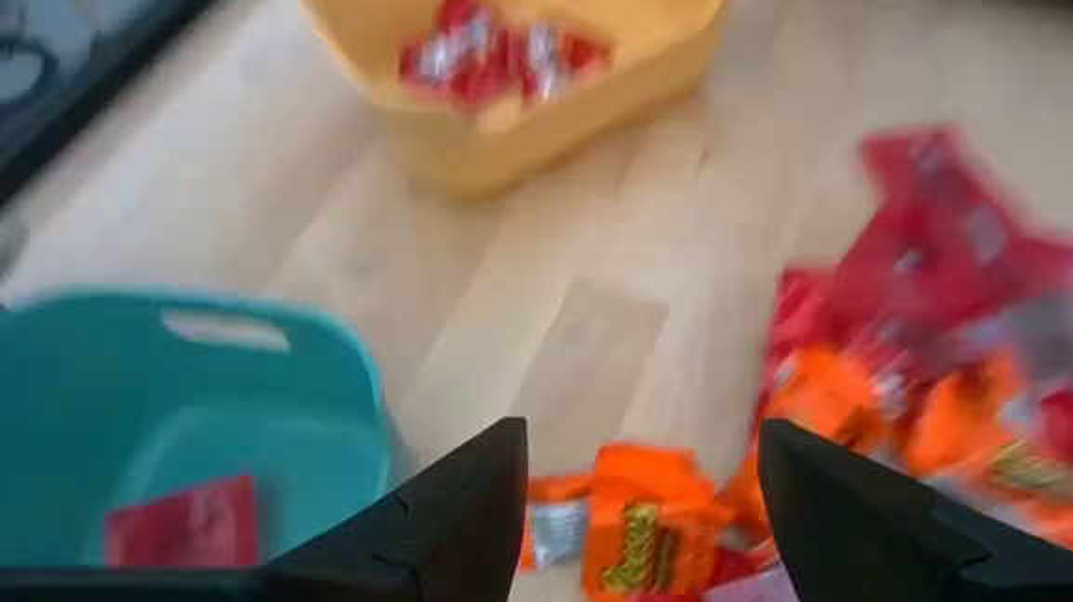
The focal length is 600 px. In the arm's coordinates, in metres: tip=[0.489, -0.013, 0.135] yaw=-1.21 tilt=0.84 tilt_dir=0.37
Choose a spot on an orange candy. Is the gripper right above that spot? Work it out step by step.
Orange candy: at (640, 539)
Where the gripper would land: (636, 545)
Offset right in the image ≈ 0.002 m
Offset up in the image ≈ 0.002 m
Image right, in the arm's axes = (cos(yaw), sin(yaw)) = (cos(-1.21), sin(-1.21)) = (0.353, -0.936)
Image up, in the arm's axes = (-sin(yaw), cos(yaw)) = (0.936, 0.353)
Move = offset right × image right + offset up × image up = 0.002 × (0.353, -0.936) + 0.002 × (0.936, 0.353) = (0.003, -0.001) m
Target = tip + move = (0.489, -0.013) + (0.003, -0.001) = (0.492, -0.014) m
Distance to move = √(0.003² + (-0.001)²) = 0.003 m
Lined up (within 0.02 m)? 0.003 < 0.02, so yes
